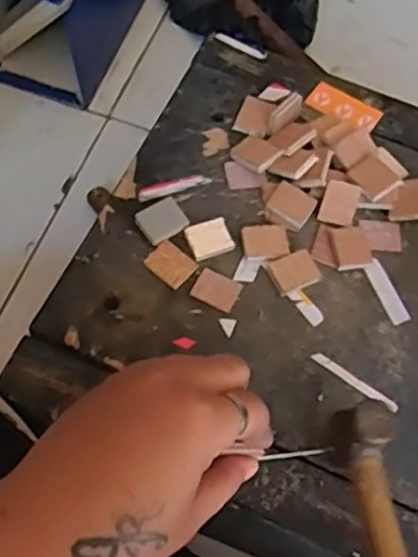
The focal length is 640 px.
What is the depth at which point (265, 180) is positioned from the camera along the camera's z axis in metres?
0.383

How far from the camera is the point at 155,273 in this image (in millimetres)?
352

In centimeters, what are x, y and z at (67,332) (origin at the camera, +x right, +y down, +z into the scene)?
(-7.3, 2.8, 33.0)

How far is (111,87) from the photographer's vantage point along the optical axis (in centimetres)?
68.3

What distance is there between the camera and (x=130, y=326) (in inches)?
13.28

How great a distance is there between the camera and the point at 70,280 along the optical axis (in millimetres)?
346

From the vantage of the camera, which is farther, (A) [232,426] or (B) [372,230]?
(B) [372,230]

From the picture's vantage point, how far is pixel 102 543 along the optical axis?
0.716 ft

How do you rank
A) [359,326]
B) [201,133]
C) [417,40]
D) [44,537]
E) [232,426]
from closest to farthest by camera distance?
[44,537], [232,426], [359,326], [201,133], [417,40]

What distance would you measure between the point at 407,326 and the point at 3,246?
377 millimetres

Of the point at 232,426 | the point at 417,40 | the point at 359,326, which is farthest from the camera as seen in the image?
the point at 417,40

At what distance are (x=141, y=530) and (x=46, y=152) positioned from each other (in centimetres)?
46.8

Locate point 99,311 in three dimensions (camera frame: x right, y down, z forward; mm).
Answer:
(-58, 18, 339)

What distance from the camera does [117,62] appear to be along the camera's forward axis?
69.3cm

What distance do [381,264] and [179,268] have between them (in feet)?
0.371

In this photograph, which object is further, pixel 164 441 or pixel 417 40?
pixel 417 40

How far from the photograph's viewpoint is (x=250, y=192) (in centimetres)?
38.1

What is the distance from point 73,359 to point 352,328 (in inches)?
5.87

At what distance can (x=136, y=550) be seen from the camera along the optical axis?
0.731 feet

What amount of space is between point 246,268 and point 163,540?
0.167 meters

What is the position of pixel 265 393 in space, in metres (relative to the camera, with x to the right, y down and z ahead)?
(0.029, 0.059, 0.325)

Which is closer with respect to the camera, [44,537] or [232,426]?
[44,537]

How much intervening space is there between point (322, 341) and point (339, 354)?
1.1 centimetres
